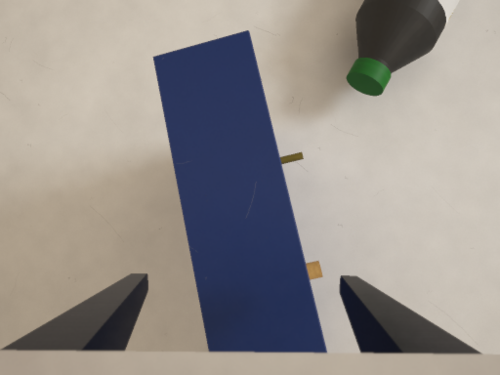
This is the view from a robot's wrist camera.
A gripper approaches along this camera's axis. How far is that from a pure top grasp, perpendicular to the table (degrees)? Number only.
11
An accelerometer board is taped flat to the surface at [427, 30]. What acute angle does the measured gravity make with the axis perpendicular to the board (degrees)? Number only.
53
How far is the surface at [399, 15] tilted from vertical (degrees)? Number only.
59
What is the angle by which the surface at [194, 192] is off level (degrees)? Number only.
0
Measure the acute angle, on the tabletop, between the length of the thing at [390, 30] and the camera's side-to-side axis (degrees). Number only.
60
